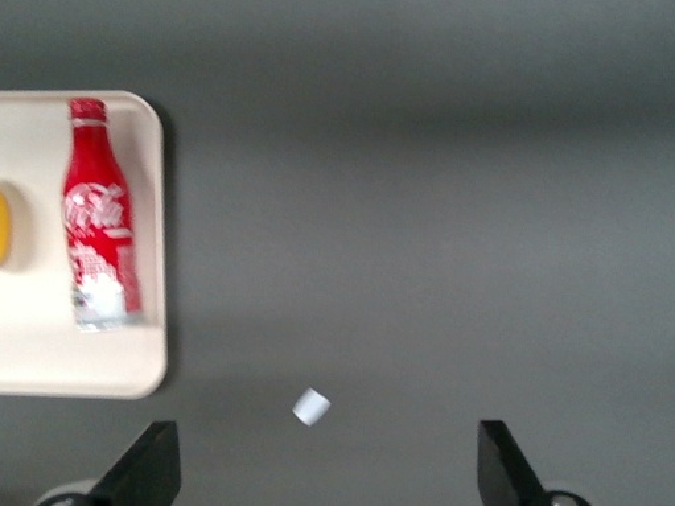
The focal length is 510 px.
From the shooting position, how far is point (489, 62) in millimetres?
428

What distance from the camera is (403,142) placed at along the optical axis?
17.22 inches

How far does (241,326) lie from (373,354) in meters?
0.12

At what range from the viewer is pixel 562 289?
0.43m

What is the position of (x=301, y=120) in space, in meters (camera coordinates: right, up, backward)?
(-0.031, 0.115, -0.443)

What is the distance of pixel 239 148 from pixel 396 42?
0.535 ft

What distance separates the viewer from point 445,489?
0.45 m

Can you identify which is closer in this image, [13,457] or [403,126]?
[403,126]

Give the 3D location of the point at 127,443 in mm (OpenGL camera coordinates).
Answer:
(-195, -177, -476)

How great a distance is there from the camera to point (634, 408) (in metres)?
0.44

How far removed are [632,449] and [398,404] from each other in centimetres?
21.1

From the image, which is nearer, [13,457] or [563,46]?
[563,46]

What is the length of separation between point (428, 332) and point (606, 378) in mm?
162

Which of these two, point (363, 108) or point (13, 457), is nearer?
point (363, 108)

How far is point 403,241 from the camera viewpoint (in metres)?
0.44

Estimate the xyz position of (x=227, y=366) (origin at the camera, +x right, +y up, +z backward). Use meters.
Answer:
(-0.099, -0.103, -0.462)

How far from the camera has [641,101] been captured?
420 millimetres

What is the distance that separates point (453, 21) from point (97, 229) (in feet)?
1.13

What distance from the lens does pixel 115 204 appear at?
1.394ft

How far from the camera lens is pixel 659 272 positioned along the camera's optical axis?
0.43 metres

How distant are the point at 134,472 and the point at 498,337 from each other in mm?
377
